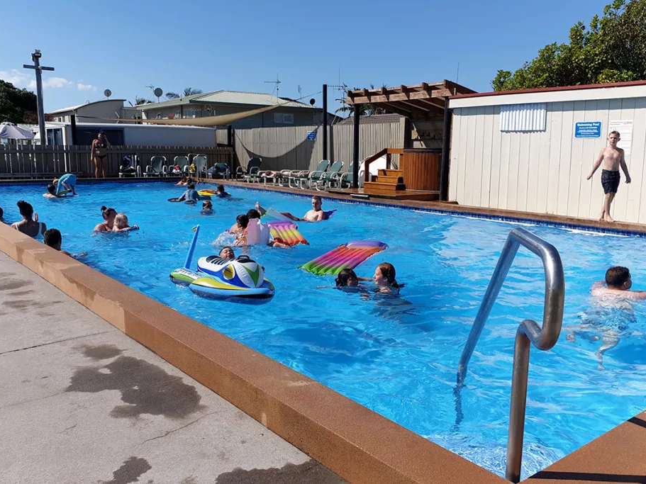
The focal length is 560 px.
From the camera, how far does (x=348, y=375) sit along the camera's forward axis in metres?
4.73

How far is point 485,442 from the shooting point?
356cm

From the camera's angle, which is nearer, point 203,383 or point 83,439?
point 83,439

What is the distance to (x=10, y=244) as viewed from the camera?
635 centimetres

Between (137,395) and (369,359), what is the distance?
2583 millimetres

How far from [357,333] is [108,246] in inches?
235

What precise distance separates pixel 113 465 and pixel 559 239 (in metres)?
9.04

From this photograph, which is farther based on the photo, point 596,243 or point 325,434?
point 596,243

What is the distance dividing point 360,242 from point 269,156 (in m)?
15.4

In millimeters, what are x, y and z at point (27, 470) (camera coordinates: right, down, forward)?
(-1148, 890, 2199)

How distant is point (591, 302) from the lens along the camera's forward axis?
19.9ft

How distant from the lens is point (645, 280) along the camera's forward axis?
7252mm

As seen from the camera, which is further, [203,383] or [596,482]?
[203,383]

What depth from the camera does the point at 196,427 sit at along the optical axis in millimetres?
2532

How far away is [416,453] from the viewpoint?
2094 millimetres

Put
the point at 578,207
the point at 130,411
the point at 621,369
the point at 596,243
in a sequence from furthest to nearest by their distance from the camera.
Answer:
1. the point at 578,207
2. the point at 596,243
3. the point at 621,369
4. the point at 130,411

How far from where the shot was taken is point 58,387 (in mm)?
2950

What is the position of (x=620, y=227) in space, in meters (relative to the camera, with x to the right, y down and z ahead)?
(5.22, -0.25, 9.73)

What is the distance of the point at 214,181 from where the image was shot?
20.8m

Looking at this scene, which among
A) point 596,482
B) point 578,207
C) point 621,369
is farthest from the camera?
point 578,207

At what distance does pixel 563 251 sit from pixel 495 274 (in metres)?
6.98

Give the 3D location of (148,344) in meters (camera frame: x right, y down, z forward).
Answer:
(-1.09, 0.64, 3.52)

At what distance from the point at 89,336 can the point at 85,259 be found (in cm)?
565
